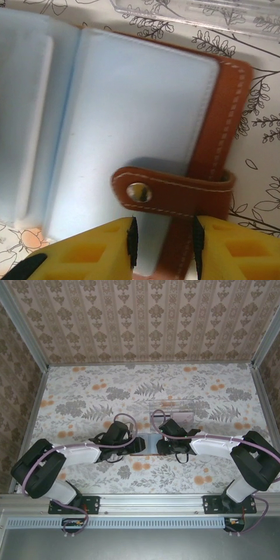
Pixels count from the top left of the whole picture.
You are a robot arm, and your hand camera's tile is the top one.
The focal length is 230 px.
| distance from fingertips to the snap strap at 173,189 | 19 mm |
